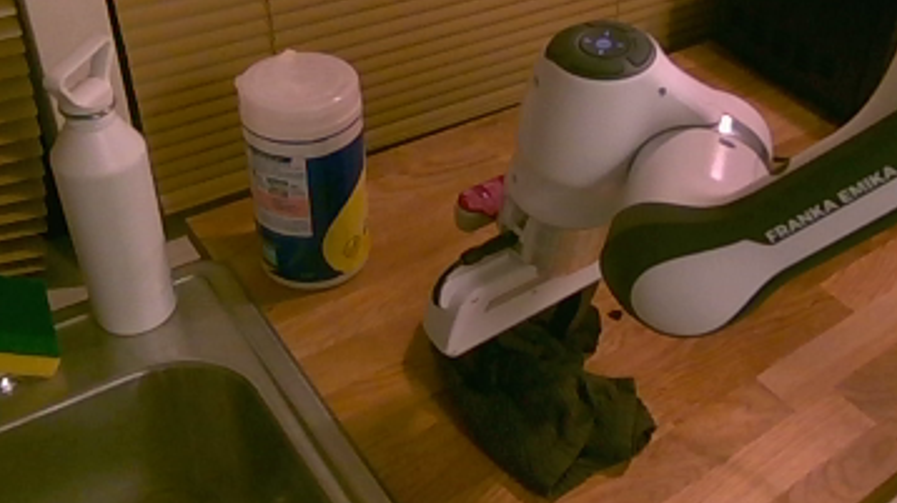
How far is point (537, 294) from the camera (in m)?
0.769
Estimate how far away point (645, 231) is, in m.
0.592
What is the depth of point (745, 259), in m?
0.578
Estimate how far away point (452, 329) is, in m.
0.722
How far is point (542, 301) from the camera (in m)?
0.782
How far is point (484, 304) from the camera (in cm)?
72.3
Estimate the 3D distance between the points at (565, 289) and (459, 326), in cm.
10.6
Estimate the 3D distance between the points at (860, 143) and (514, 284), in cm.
29.7
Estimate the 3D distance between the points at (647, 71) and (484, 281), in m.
0.197
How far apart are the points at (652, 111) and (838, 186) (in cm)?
14.3
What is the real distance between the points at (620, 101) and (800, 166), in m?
0.125
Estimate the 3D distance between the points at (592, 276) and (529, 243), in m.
0.115
